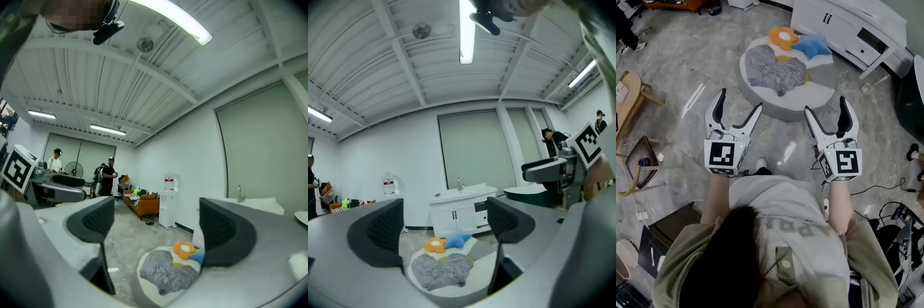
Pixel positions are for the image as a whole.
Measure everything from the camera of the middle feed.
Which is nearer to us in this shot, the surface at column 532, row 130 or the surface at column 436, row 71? The surface at column 436, row 71 is closest.
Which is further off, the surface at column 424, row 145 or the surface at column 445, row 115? The surface at column 445, row 115 is more distant.
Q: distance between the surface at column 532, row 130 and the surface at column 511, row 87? Close to 1.3 m.
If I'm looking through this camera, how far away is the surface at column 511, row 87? Around 1.9 m.
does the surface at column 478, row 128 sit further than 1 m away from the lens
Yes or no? yes
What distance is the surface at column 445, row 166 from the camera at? Roughly 1.9 m.
